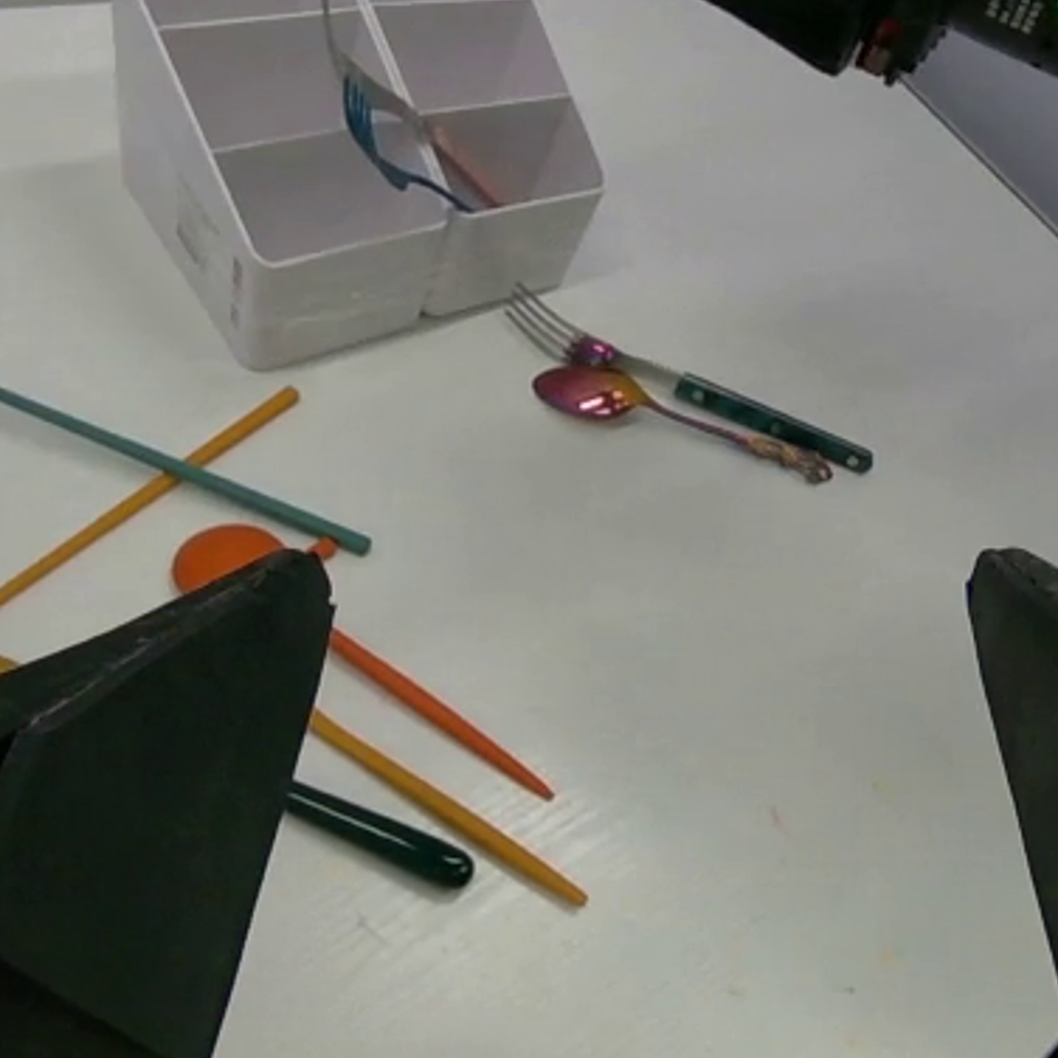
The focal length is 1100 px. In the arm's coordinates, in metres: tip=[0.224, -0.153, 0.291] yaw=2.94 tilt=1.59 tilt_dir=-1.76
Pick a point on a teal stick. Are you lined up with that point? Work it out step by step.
Teal stick: at (158, 460)
Where the gripper would land if it went straight down: (363, 1039)
Gap right in the image ≈ -0.119 m
Gap up in the image ≈ 0.200 m
Image right, in the arm's axes = (cos(yaw), sin(yaw)) = (cos(2.94), sin(2.94)) = (-0.980, 0.200)
Image up, in the arm's axes = (-sin(yaw), cos(yaw)) = (-0.200, -0.980)
Move = gap right * image right + gap up * image up = -0.119 * (-0.980, 0.200) + 0.200 * (-0.200, -0.980) = (0.077, -0.220) m
New position = tip + move = (0.224, -0.153) + (0.077, -0.220) = (0.301, -0.373) m
Length of the move = sqrt(0.077^2 + (-0.220)^2) = 0.233 m
Lined up (within 0.02 m)? 0.233 >= 0.02, so no
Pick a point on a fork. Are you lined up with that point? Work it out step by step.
Fork: at (541, 322)
Where the gripper would land if it went straight down: (363, 1039)
Gap right in the image ≈ 0.029 m
Gap up in the image ≈ 0.341 m
Image right, in the arm's axes = (cos(yaw), sin(yaw)) = (cos(2.94), sin(2.94)) = (-0.980, 0.200)
Image up, in the arm's axes = (-sin(yaw), cos(yaw)) = (-0.200, -0.980)
Move = gap right * image right + gap up * image up = 0.029 * (-0.980, 0.200) + 0.341 * (-0.200, -0.980) = (-0.097, -0.328) m
New position = tip + move = (0.224, -0.153) + (-0.097, -0.328) = (0.127, -0.481) m
Length of the move = sqrt((-0.097)^2 + (-0.328)^2) = 0.342 m
Lined up (within 0.02 m)? 0.342 >= 0.02, so no
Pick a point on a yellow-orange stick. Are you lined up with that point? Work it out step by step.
Yellow-orange stick: at (282, 398)
Where the gripper would land if it went straight down: (363, 1039)
Gap right in the image ≈ -0.081 m
Gap up in the image ≈ 0.248 m
Image right, in the arm's axes = (cos(yaw), sin(yaw)) = (cos(2.94), sin(2.94)) = (-0.980, 0.200)
Image up, in the arm's axes = (-sin(yaw), cos(yaw)) = (-0.200, -0.980)
Move = gap right * image right + gap up * image up = -0.081 * (-0.980, 0.200) + 0.248 * (-0.200, -0.980) = (0.030, -0.259) m
New position = tip + move = (0.224, -0.153) + (0.030, -0.259) = (0.254, -0.412) m
Length of the move = sqrt(0.030^2 + (-0.259)^2) = 0.261 m
Lined up (within 0.02 m)? 0.261 >= 0.02, so no
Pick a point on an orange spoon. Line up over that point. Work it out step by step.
Orange spoon: at (220, 547)
Where the gripper would land if it went straight down: (363, 1039)
Gap right in the image ≈ -0.086 m
Gap up in the image ≈ 0.168 m
Image right, in the arm's axes = (cos(yaw), sin(yaw)) = (cos(2.94), sin(2.94)) = (-0.980, 0.200)
Image up, in the arm's axes = (-sin(yaw), cos(yaw)) = (-0.200, -0.980)
Move = gap right * image right + gap up * image up = -0.086 * (-0.980, 0.200) + 0.168 * (-0.200, -0.980) = (0.051, -0.182) m
New position = tip + move = (0.224, -0.153) + (0.051, -0.182) = (0.275, -0.335) m
Length of the move = sqrt(0.051^2 + (-0.182)^2) = 0.189 m
Lined up to begin with (within 0.02 m)? 0.189 >= 0.02, so no
